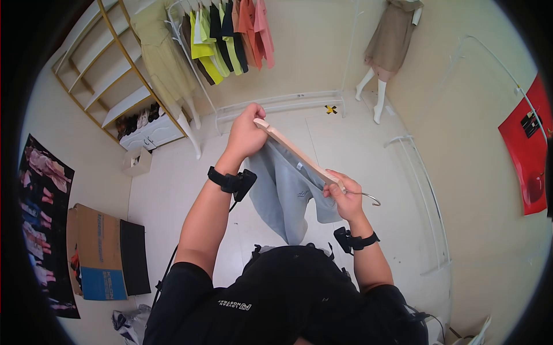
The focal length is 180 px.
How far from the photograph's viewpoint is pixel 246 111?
32.8 centimetres

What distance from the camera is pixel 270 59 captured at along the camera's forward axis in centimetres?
108.8

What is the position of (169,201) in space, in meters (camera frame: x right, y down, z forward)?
(-1.229, 0.246, 1.528)

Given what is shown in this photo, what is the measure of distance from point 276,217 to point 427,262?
1486 mm

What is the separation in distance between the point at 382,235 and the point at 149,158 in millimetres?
2650

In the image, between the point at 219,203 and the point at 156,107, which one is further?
the point at 156,107

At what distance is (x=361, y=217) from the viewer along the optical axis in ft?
1.175

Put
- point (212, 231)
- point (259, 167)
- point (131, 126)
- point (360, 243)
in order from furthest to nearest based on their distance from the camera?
1. point (131, 126)
2. point (259, 167)
3. point (360, 243)
4. point (212, 231)

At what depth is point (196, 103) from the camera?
5.138ft

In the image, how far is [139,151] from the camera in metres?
1.559

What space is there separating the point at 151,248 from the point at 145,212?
40.9 cm

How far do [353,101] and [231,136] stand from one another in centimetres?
196.0

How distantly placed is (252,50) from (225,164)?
3.643 ft

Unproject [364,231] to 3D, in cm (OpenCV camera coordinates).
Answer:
(16.9, 11.9, 36.1)

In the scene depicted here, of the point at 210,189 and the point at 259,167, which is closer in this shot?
the point at 210,189

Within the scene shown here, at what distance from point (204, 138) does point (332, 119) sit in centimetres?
145.6

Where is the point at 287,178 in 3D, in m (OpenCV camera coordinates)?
(-0.002, 0.000, 0.436)

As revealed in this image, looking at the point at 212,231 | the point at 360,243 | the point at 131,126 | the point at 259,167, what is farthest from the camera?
the point at 131,126

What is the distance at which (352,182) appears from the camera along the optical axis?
35.2 centimetres

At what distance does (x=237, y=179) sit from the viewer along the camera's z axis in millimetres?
349

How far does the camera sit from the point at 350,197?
34.9 centimetres

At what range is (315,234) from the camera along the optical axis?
1.319 m

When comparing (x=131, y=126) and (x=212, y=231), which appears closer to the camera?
(x=212, y=231)
